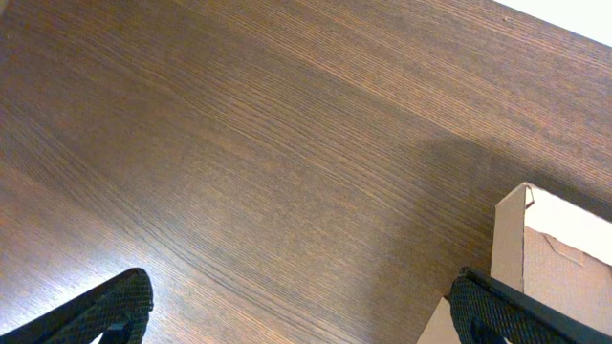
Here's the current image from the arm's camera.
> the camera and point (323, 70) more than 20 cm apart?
Yes
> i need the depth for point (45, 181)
38.9 cm
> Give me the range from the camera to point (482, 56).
33.6 cm
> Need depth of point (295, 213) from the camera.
34.8 cm
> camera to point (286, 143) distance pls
35.5 cm
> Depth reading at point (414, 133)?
33.9 cm
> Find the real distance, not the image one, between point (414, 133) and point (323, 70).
12.5 cm
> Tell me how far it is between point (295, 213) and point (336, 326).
12.9 cm
